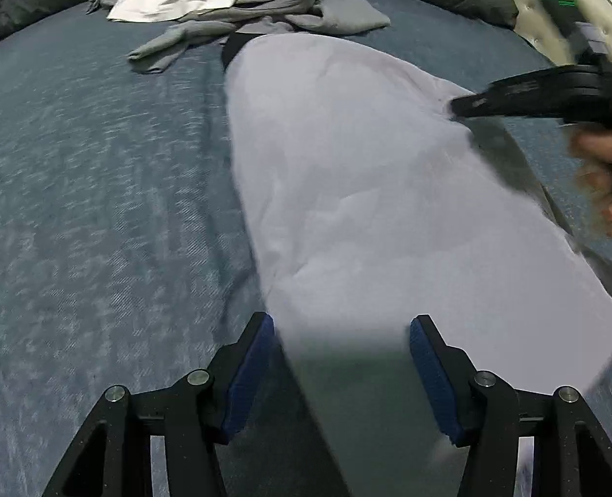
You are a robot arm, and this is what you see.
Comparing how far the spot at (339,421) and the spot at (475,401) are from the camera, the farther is the spot at (339,421).
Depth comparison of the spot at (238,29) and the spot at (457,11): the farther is the spot at (457,11).
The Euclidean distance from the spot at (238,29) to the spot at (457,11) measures 29.6 in.
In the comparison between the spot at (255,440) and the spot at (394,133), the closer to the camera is the spot at (255,440).
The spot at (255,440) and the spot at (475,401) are 4.5 in apart.
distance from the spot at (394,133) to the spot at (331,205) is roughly 2.8 in
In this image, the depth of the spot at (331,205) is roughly 6.2 in.
